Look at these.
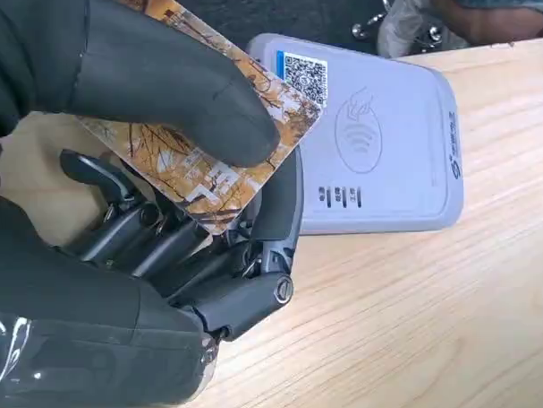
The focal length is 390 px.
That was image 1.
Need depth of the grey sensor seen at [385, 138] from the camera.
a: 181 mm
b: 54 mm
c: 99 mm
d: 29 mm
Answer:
a
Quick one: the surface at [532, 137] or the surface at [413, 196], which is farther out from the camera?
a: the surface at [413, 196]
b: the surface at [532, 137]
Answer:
b
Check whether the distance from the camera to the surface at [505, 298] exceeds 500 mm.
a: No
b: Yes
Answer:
a
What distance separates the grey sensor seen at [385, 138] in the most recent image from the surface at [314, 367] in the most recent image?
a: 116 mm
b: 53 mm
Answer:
a
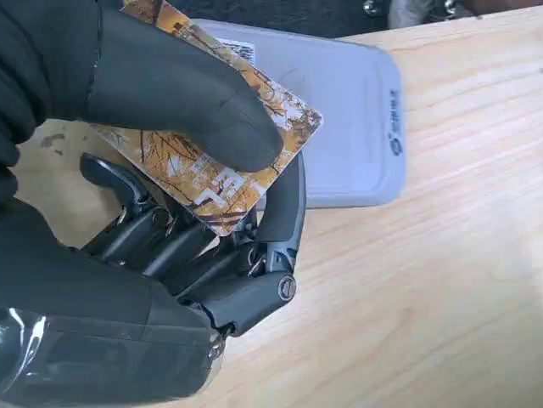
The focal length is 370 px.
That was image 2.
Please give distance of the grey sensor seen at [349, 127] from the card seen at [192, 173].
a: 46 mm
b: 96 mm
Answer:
b
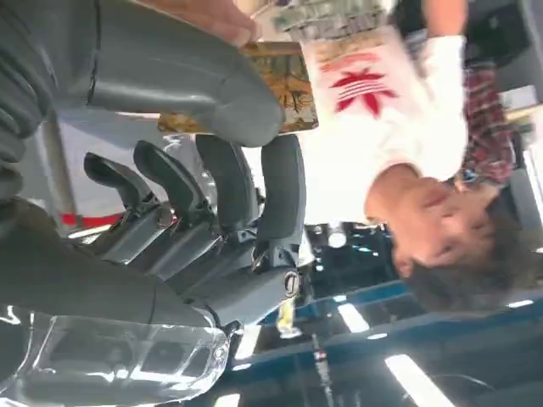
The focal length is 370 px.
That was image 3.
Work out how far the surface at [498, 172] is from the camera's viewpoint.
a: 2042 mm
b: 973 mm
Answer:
a
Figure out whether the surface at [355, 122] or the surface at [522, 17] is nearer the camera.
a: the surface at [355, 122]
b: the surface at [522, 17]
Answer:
a
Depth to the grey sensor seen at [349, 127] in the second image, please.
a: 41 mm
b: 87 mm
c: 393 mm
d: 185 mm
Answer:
d
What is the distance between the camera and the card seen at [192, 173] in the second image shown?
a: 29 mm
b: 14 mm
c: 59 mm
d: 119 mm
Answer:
d
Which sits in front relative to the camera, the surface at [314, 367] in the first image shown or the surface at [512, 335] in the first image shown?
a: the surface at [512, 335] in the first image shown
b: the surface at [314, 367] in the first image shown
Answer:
b
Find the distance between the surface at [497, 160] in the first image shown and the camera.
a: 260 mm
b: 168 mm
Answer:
a
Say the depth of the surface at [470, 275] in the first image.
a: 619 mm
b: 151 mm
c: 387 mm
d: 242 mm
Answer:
d
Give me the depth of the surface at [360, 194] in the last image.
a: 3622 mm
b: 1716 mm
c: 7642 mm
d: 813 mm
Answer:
d
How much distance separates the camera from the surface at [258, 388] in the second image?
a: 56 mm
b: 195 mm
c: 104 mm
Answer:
b
